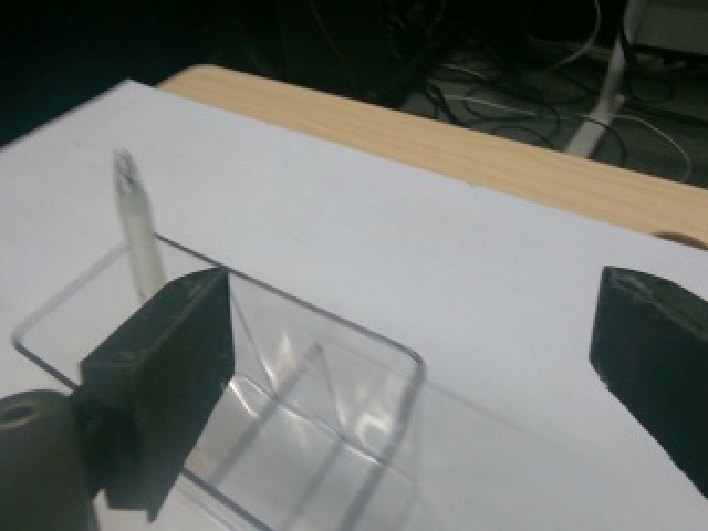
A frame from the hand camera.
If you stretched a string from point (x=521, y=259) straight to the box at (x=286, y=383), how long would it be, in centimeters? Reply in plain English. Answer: 16.1cm or so.
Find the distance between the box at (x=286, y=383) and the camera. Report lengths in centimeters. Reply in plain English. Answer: About 25.8cm.
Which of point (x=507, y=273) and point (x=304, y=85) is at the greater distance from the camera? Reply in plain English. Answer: Probably point (x=304, y=85).
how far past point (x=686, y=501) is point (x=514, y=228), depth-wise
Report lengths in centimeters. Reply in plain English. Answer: It's 11.9cm farther away.
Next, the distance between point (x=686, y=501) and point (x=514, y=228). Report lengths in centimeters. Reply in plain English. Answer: Close to 17.6cm.
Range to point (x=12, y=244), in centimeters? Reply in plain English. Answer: I'd say 36.3cm.
